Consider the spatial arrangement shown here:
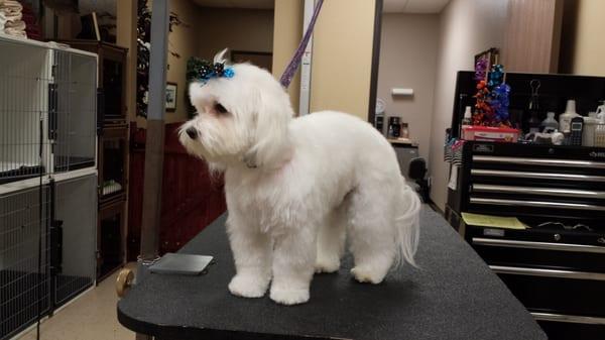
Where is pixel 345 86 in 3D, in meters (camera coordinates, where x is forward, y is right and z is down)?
(3.58, 0.30, -0.59)

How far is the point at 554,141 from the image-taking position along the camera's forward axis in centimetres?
265

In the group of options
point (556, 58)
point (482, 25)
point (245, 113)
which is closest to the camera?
point (245, 113)

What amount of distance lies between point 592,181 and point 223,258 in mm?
1917

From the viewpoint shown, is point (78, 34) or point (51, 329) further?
point (78, 34)

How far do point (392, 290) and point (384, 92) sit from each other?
6.85m

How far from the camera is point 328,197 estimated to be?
1279 mm

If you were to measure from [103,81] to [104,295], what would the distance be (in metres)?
1.48

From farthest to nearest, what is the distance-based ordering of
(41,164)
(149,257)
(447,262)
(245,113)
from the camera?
(41,164), (447,262), (149,257), (245,113)

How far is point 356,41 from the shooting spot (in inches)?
139

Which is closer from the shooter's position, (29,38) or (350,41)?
(29,38)

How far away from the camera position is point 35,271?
3078mm

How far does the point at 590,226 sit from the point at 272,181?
6.83 ft

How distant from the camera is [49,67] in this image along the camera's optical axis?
2.92 m

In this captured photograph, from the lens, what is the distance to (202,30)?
739 centimetres

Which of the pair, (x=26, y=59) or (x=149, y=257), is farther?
(x=26, y=59)

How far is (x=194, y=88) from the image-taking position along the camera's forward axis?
3.77ft

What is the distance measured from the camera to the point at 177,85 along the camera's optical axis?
6.47m

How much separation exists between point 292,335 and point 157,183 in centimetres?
48

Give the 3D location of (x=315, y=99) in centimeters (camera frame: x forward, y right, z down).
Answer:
(358, 9, -49)

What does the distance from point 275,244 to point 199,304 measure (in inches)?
9.4

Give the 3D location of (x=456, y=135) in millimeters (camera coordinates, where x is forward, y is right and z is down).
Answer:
(3100, 933, -208)

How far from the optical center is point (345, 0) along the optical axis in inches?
138
